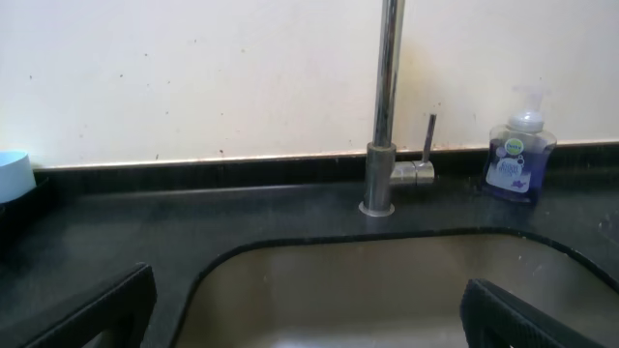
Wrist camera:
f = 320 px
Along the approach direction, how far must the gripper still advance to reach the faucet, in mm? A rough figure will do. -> 327
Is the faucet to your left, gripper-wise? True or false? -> false
